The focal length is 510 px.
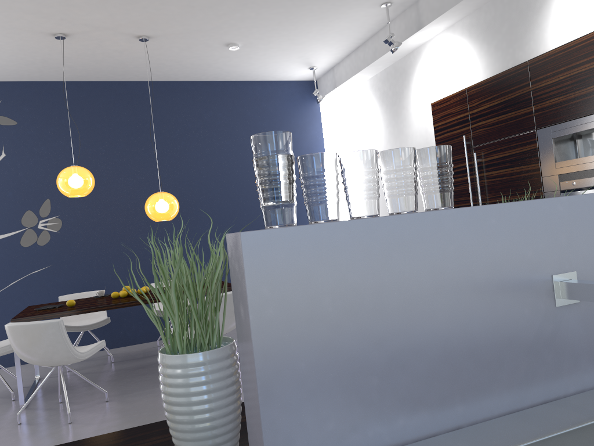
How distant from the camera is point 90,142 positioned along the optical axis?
22.0 ft

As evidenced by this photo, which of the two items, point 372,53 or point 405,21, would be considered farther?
point 372,53

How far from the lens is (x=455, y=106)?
17.5 feet

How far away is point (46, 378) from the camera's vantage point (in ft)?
13.7

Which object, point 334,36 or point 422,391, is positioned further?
point 334,36

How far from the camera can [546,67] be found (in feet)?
13.9

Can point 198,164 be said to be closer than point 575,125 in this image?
No

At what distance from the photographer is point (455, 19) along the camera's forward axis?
518cm

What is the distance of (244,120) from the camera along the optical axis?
7.44 m

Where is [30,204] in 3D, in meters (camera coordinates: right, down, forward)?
(-3.32, -0.24, 6.42)

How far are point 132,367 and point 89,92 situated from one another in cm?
360

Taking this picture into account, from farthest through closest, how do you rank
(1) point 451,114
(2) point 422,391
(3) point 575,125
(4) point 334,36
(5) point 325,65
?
(5) point 325,65
(4) point 334,36
(1) point 451,114
(3) point 575,125
(2) point 422,391

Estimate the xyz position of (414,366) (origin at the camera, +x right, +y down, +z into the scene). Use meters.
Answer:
(0.20, 0.25, 0.90)

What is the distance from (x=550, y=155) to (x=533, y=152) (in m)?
0.18

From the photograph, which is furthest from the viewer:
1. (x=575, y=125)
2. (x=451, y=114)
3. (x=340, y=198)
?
(x=340, y=198)

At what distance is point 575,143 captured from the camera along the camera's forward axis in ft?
14.2

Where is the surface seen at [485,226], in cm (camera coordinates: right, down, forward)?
(35, 1, 96)

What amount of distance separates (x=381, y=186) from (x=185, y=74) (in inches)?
120

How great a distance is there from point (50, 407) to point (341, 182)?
517 cm

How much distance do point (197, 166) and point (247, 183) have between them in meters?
0.75

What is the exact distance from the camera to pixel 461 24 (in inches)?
205

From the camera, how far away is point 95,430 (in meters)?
3.72

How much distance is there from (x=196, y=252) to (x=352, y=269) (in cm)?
643
